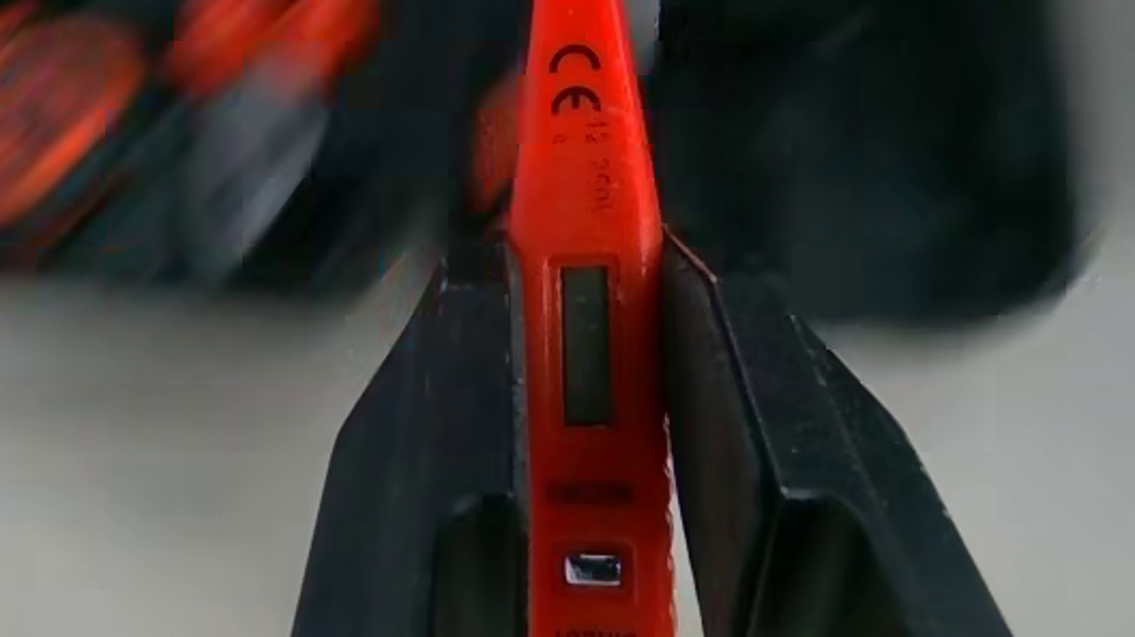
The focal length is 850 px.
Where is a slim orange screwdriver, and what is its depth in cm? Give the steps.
Position in the image: (578, 194)
Opposite edges: (510, 206), (658, 201)
Apparent size = sqrt((658 - 510)^2 + (206 - 201)^2) = 148 px
Real size: about 1.6 cm
Depth = focal length * real size / apparent size = 850 * 1.6 / 148 = 9.2 cm
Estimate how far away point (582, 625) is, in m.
0.09
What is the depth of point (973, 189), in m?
0.19
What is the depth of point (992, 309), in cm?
17.6
